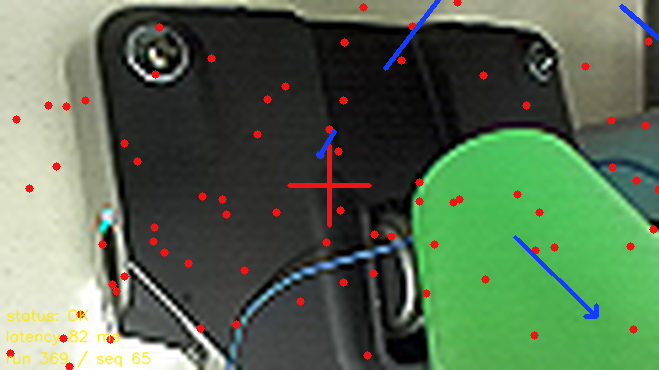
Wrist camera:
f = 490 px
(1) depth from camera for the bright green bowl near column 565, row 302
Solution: 5.0 inches
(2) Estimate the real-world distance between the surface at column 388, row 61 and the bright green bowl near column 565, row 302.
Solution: 22.6 inches
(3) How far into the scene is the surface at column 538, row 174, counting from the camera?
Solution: 6.6 inches
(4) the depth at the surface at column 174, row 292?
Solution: 17.7 inches
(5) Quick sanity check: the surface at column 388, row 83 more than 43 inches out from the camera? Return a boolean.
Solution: false
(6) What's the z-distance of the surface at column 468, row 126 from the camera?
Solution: 25.4 inches
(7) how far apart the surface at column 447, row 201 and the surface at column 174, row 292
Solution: 13.4 inches
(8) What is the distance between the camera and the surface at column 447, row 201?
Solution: 7.1 inches
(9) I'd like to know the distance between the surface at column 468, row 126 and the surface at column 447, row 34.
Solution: 5.0 inches
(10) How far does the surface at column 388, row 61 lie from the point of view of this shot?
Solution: 26.2 inches
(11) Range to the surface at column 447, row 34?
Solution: 26.0 inches
